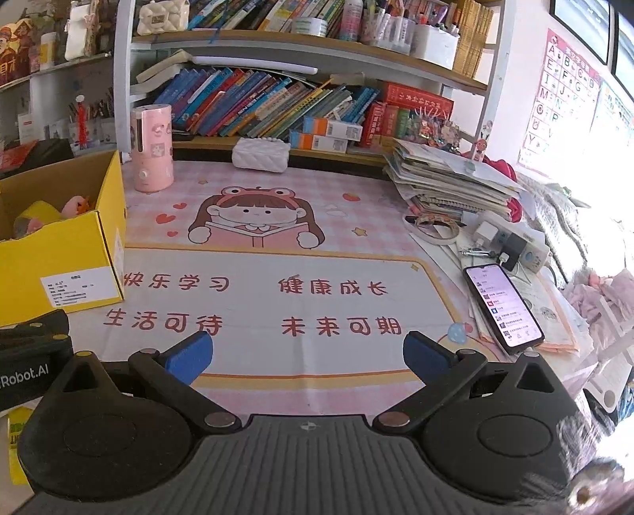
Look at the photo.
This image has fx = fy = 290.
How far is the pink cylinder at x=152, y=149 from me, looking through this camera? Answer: 45.5 centimetres
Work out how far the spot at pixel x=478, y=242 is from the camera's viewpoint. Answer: 47.4 centimetres
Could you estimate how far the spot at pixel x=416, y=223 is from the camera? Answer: 51.9 centimetres
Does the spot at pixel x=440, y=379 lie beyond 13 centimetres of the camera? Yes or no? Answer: no
